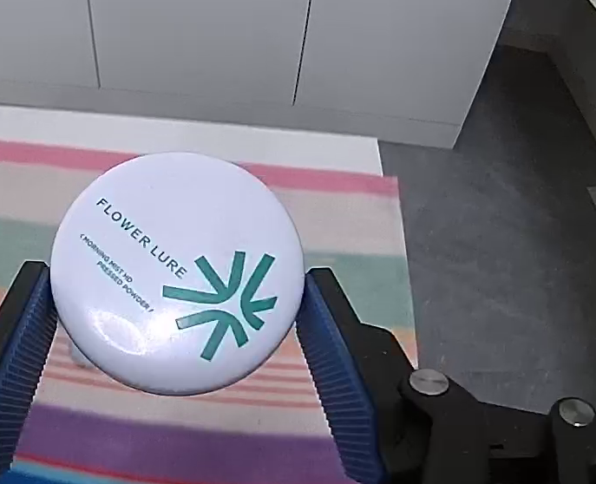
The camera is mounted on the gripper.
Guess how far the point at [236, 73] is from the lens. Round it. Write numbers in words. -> one hundred sixteen centimetres
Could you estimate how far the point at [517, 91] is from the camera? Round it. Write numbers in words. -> one hundred fifty-seven centimetres
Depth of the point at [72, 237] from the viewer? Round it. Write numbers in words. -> eleven centimetres
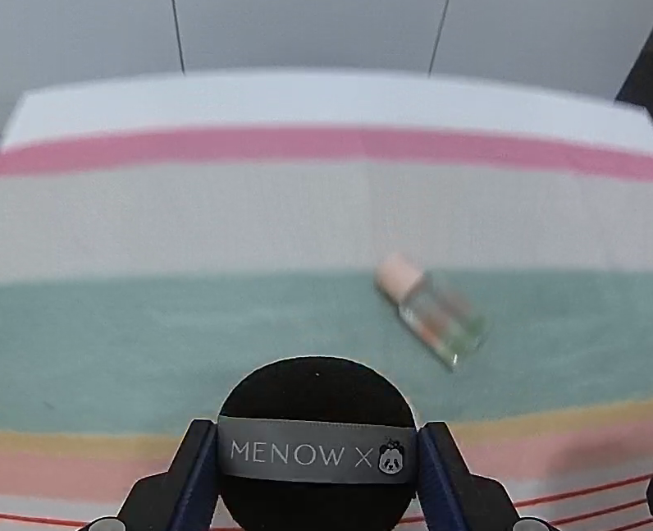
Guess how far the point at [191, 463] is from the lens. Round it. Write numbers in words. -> nine centimetres
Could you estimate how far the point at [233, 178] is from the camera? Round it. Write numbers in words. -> thirty centimetres
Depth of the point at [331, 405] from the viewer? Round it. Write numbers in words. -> eleven centimetres
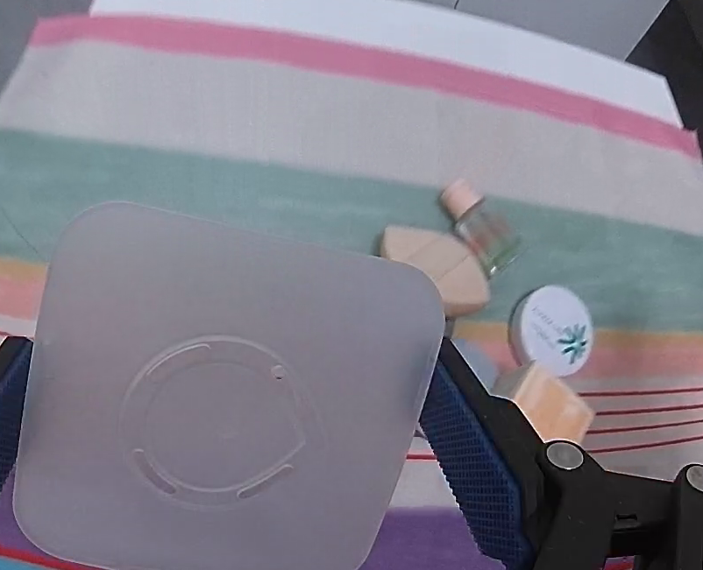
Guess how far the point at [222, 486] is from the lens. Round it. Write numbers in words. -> ten centimetres
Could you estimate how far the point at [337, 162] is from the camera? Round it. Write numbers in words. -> thirty-three centimetres
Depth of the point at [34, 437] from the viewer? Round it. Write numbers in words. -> nine centimetres
